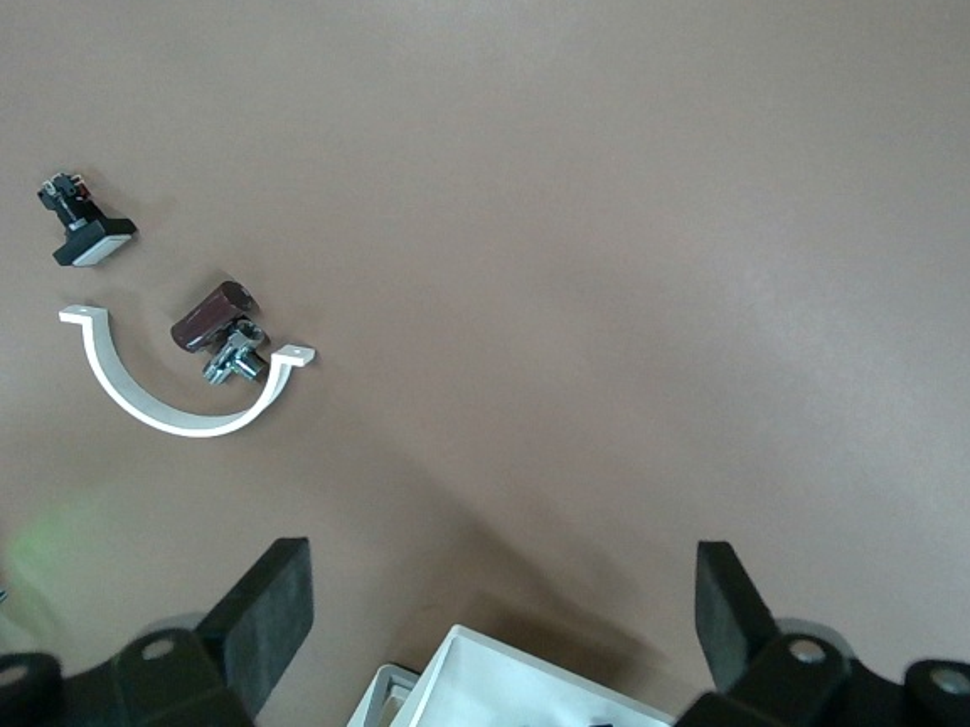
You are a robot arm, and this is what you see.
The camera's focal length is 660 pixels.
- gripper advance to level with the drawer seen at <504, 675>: 0.324 metres.
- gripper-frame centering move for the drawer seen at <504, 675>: Left by 0.022 metres; down by 0.237 metres.
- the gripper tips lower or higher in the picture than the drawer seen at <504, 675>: Higher.
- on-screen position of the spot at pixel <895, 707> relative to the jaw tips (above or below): Below.
